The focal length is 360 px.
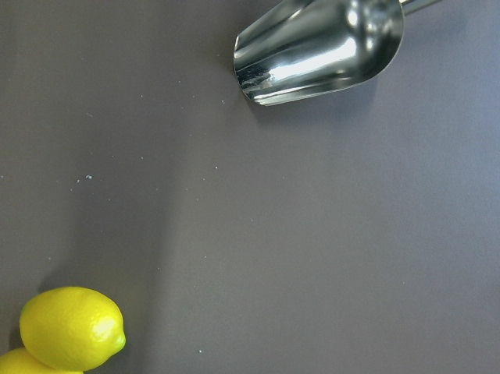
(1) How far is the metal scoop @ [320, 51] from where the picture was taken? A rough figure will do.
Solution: 321 mm
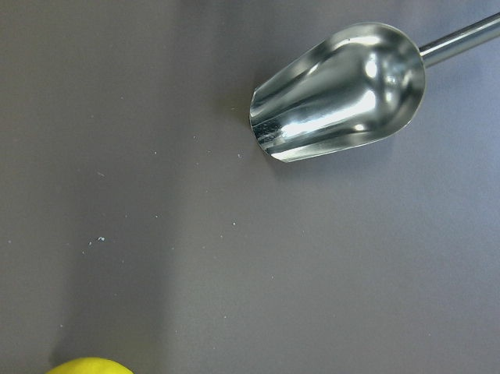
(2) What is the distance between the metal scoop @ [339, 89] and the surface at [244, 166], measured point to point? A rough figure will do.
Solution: 107 mm
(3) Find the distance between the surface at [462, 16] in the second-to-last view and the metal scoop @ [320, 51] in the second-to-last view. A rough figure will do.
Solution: 156 mm
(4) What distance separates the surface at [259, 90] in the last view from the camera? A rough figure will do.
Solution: 313 mm
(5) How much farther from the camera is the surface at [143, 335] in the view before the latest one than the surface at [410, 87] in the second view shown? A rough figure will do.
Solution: 47 mm
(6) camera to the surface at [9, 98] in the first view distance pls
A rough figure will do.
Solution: 332 mm
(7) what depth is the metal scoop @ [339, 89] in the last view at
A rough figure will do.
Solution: 310 mm
